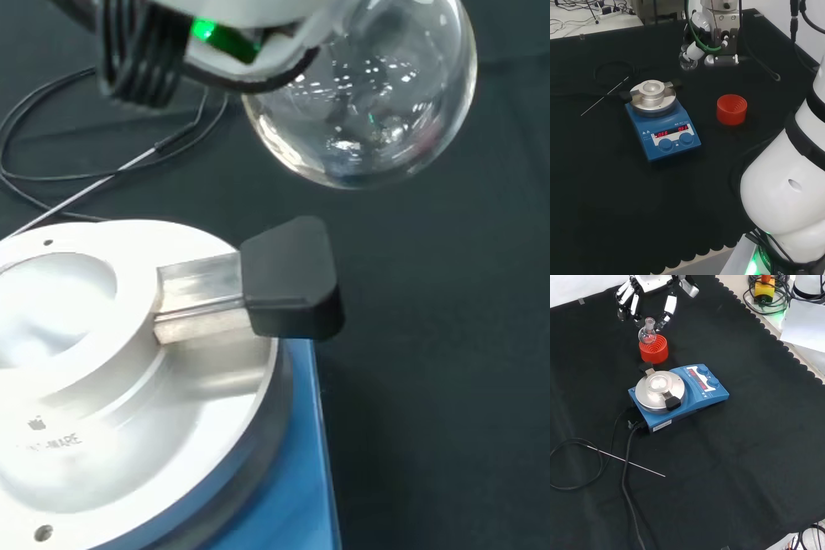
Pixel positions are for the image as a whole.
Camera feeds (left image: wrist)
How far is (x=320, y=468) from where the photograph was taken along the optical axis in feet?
0.85

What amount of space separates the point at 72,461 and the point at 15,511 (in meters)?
0.02

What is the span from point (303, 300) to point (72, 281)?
3.38 inches

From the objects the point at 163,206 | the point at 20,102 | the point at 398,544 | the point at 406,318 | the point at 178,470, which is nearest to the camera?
the point at 178,470

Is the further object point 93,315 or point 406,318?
point 406,318

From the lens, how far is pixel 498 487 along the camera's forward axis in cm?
30.9

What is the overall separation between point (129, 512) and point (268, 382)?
57 millimetres

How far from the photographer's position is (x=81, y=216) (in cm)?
46.5

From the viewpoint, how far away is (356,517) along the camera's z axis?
309 mm

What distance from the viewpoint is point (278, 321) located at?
23.6cm

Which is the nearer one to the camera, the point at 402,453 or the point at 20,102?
the point at 402,453

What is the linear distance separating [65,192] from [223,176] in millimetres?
100

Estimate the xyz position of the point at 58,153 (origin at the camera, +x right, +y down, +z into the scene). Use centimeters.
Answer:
(-14.3, -8.1, 51.3)

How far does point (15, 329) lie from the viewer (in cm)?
26.1

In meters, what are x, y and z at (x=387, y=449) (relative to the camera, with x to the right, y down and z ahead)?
(0.049, 0.076, 0.328)

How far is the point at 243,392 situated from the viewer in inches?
9.63

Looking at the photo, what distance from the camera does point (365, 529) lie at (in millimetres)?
306
